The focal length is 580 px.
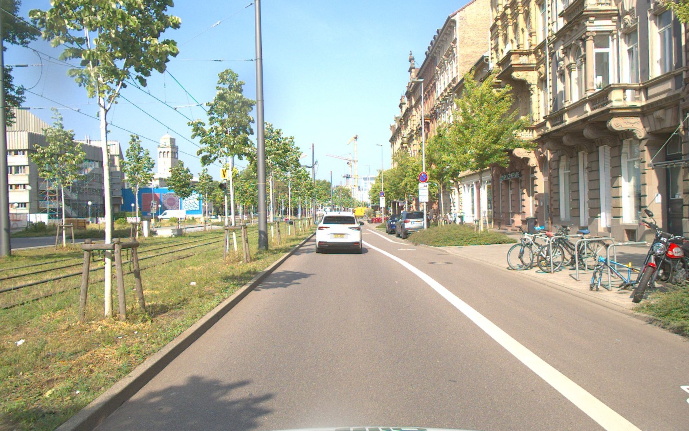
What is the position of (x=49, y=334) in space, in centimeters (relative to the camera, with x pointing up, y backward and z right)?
(-152, -754, -391)

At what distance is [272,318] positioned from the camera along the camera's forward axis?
28.1 feet

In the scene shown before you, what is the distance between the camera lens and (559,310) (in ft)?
29.9

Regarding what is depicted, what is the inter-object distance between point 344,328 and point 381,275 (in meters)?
6.63

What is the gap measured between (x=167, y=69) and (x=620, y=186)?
20.1m

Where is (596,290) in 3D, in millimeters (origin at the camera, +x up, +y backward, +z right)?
(-1409, -10919, 4654)

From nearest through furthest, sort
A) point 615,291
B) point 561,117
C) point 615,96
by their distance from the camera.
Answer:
point 615,291 → point 615,96 → point 561,117

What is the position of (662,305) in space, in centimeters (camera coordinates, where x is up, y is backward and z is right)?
(-123, -794, 428)

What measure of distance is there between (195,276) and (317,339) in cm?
805

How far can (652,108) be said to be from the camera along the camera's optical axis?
2034cm

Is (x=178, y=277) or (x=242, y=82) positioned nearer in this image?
(x=178, y=277)

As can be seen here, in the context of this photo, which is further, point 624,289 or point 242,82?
point 242,82

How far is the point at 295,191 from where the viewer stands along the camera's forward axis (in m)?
46.7

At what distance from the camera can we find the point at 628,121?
20.9m

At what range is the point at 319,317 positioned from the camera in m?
8.57

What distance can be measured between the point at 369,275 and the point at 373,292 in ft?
9.94

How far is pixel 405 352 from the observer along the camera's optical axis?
643 centimetres

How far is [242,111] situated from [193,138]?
1.68 meters

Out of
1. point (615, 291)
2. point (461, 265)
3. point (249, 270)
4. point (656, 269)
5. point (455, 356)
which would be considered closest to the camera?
point (455, 356)

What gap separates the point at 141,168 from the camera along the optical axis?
123ft

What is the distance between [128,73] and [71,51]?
3.42ft

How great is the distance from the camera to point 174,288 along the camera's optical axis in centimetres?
1193

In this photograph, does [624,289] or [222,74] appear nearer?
[624,289]
